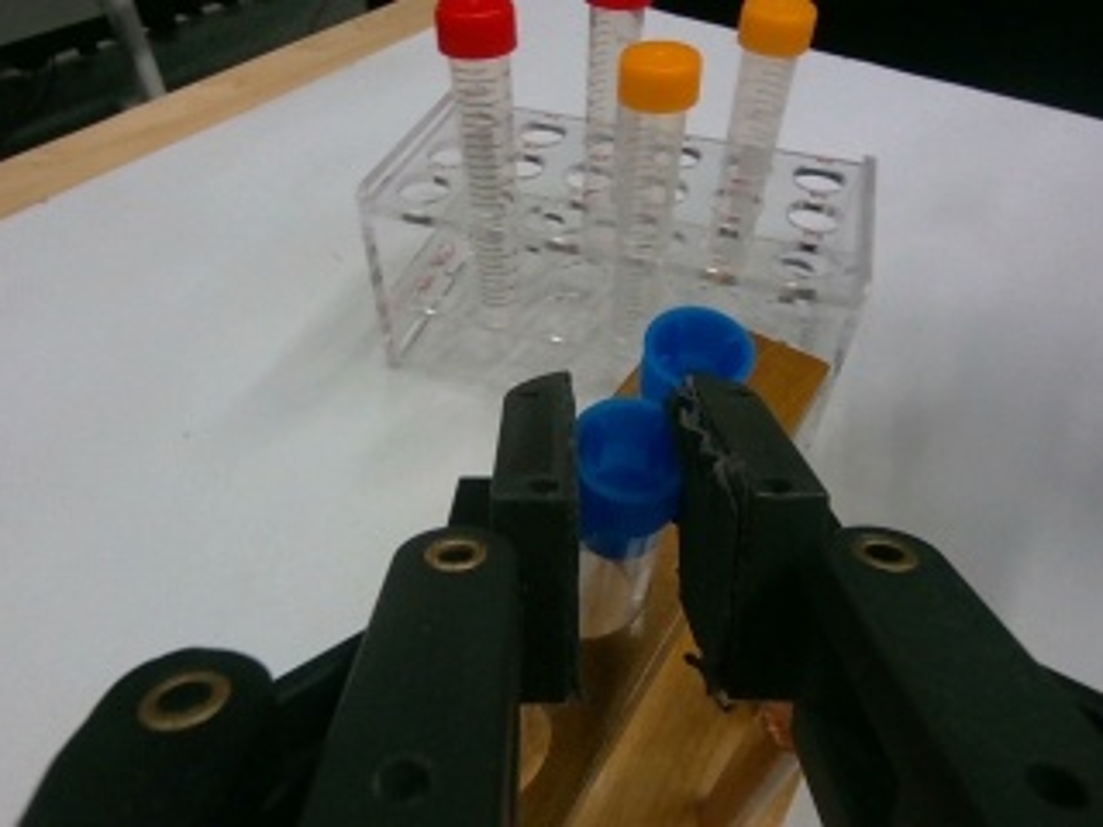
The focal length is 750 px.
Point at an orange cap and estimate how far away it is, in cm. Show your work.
Pixel: (660, 87)
Edges: (622, 77), (697, 77)
Span in pixels = 697 − 622 = 75 px
Actual span ≈ 1.9 cm
Distance from the camera = focal length × actual span / span in pixels = 750 × 1.9 / 75 = 19.0 cm
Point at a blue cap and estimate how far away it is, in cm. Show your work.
Pixel: (697, 342)
Edges: (646, 354), (753, 354)
Span in pixels = 753 − 646 = 107 px
Actual span ≈ 1.4 cm
Distance from the camera = focal length × actual span / span in pixels = 750 × 1.4 / 107 = 9.8 cm
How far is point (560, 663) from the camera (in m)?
0.079
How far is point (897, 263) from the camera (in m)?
0.331
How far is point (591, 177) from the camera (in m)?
0.245
